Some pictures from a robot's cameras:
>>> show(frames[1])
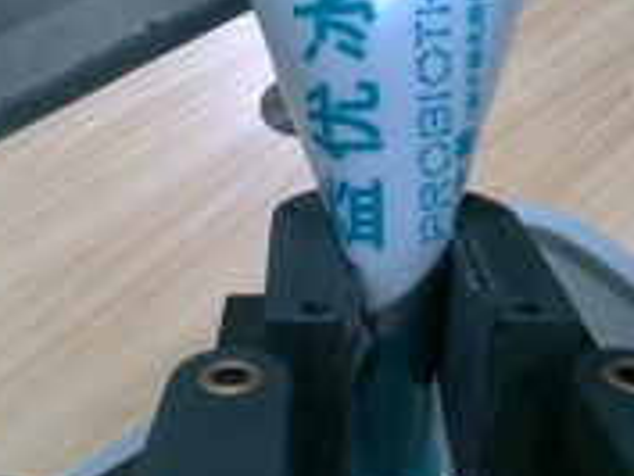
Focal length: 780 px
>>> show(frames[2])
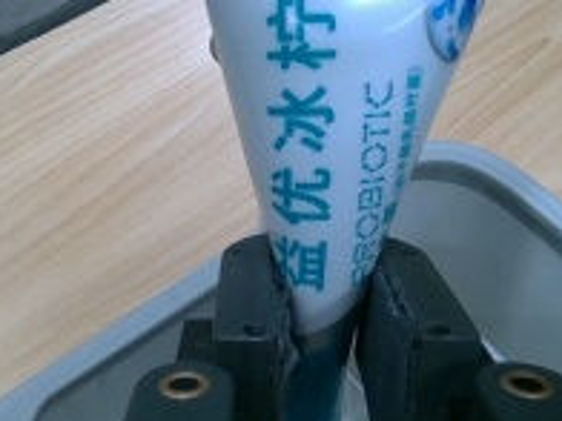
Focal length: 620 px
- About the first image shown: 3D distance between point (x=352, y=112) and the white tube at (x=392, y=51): 0.7 cm
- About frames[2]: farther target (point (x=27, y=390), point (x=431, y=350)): point (x=27, y=390)
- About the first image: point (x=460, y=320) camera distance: 8.8 cm
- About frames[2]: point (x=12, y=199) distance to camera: 27.9 cm
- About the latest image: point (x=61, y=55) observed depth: 33.3 cm
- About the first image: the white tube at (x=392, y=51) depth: 7.6 cm
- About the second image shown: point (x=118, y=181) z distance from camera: 28.3 cm
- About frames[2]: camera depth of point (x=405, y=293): 8.6 cm
